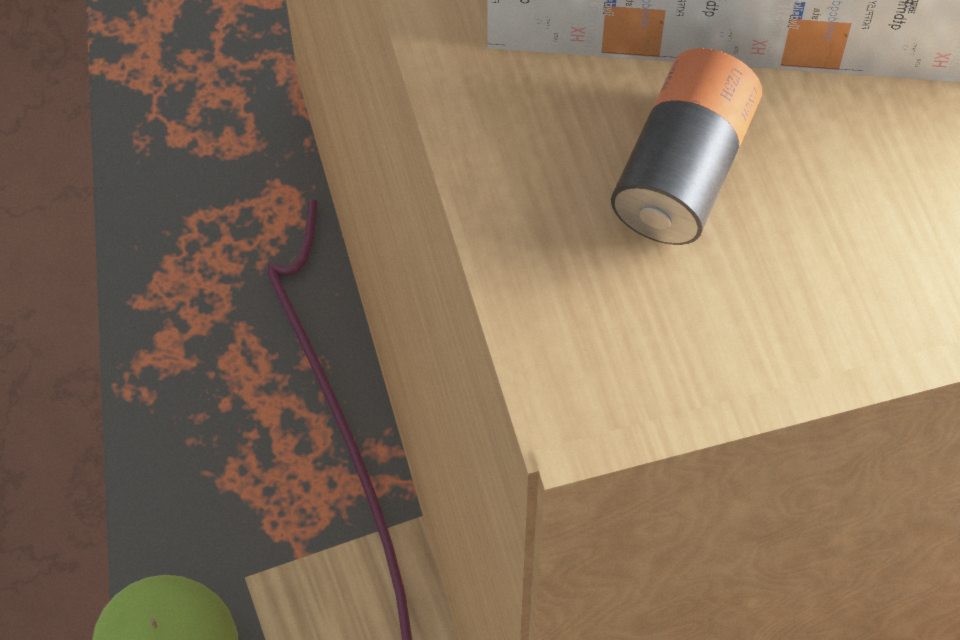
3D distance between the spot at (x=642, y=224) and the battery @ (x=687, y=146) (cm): 3.2
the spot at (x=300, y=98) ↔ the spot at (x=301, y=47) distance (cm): 9.9
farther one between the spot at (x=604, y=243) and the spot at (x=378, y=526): spot at (x=378, y=526)
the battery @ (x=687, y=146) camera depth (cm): 64.9
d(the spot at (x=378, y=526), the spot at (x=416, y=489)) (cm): 3.1
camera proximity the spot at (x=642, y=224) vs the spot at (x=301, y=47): spot at (x=642, y=224)
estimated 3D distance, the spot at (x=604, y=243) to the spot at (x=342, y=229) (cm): 55.7
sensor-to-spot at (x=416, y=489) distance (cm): 113.2
